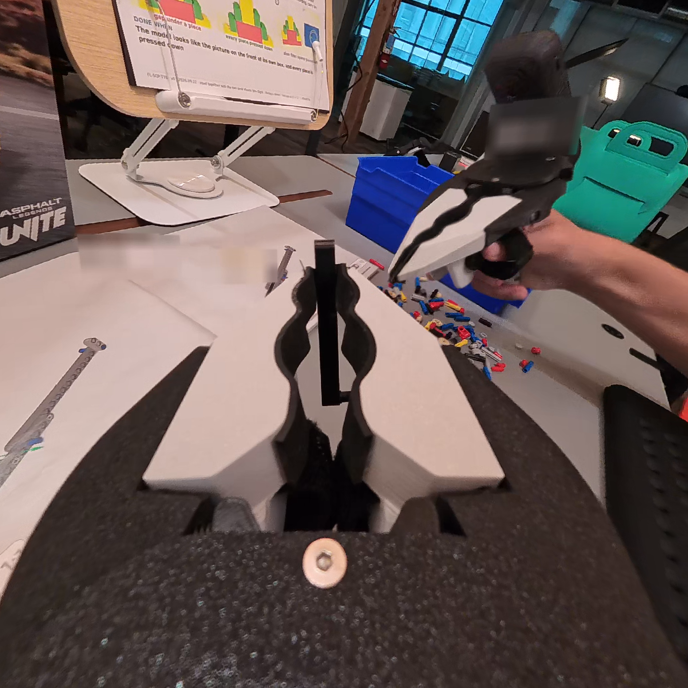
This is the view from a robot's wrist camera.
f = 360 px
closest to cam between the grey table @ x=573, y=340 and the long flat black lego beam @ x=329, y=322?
The nearer one is the long flat black lego beam.

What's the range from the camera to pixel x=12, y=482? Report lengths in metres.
Close to 0.17 metres.

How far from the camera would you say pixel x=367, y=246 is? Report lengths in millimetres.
Estimated at 525 millimetres.

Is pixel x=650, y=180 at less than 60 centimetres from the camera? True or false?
false

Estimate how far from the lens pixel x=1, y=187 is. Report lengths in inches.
I'd say 10 inches.

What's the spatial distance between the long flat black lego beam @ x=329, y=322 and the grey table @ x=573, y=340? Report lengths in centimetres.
I get 49 centimetres.

